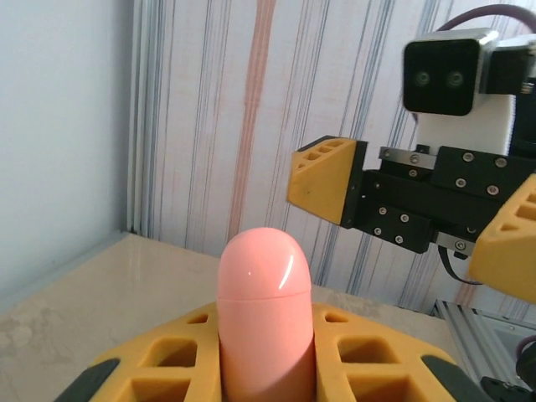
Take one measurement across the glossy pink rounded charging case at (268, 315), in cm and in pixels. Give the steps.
Actual size ≈ 2.1 cm
Edges: (218, 318), (311, 313)
Size in pixels = √((311 − 218)² + (318 − 313)²) = 93 px
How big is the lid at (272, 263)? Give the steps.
Actual size ≈ 2.1 cm
Edges: (219, 263), (307, 263)
Size in pixels = 307 − 219 = 88 px
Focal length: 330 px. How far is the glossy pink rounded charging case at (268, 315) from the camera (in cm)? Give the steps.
Depth = focal length × actual size ÷ size in pixels = 330 × 2.1 ÷ 93 = 7.5 cm
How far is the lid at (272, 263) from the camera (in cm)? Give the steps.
Depth = focal length × actual size ÷ size in pixels = 330 × 2.1 ÷ 88 = 7.9 cm
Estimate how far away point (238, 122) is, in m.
0.716
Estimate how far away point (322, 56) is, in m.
0.636
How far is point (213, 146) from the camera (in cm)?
74.7
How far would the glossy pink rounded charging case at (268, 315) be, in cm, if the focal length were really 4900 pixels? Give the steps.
Depth = focal length × actual size ÷ size in pixels = 4900 × 2.1 ÷ 93 = 110.6 cm
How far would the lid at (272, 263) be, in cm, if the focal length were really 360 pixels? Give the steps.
Depth = focal length × actual size ÷ size in pixels = 360 × 2.1 ÷ 88 = 8.6 cm
